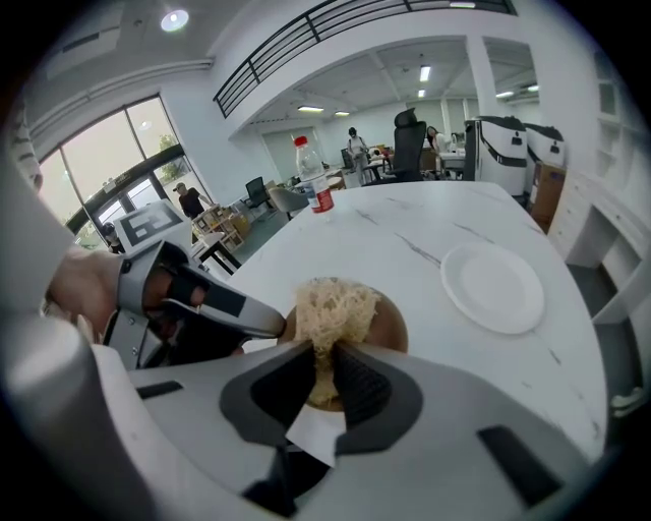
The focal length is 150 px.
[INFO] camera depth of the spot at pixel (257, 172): 3.79 meters
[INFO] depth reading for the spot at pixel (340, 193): 0.59 meters
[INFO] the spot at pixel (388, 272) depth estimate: 0.23 meters
